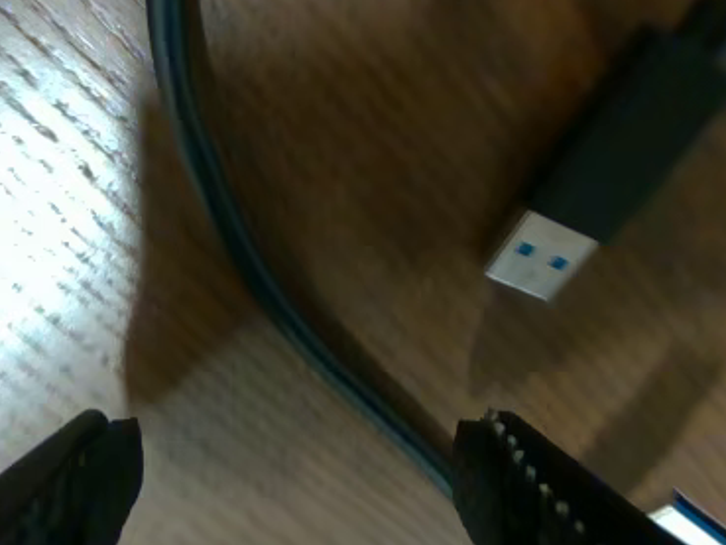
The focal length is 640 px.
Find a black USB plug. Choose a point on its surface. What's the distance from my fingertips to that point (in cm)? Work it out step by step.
Where the fingertips would meet: pixel (293, 449), depth: about 9.5 cm
Black USB plug: pixel (664, 91), depth: about 8.2 cm
Ahead = object depth - fingertip depth = 8.2 - 9.5 = -1.3 cm
Right of the fingertips: about 4.8 cm
Down from the fingertips: about -5.1 cm
Distance = sqrt(ahead^2 + right^2 + down^2) = sqrt((-1.3)^2 + 4.8^2 + (-5.1)^2) = 7.1 cm
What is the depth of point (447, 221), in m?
0.10
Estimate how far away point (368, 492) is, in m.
0.11
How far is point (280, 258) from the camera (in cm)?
9.6
